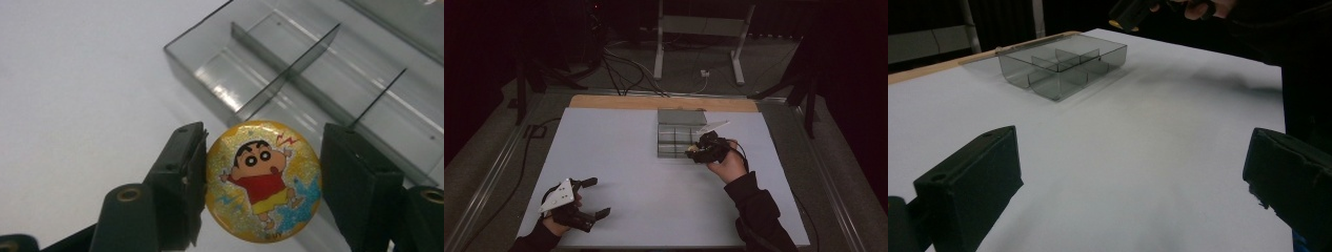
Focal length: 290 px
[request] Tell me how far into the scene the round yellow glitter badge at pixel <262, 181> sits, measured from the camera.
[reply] 8.5 centimetres
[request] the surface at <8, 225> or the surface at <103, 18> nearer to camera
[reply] The surface at <8, 225>
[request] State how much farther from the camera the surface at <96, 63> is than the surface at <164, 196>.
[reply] 17.3 centimetres
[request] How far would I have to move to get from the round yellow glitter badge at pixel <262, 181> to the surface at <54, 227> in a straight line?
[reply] 16.7 centimetres
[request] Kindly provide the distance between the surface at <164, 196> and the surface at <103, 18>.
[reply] 24.3 centimetres
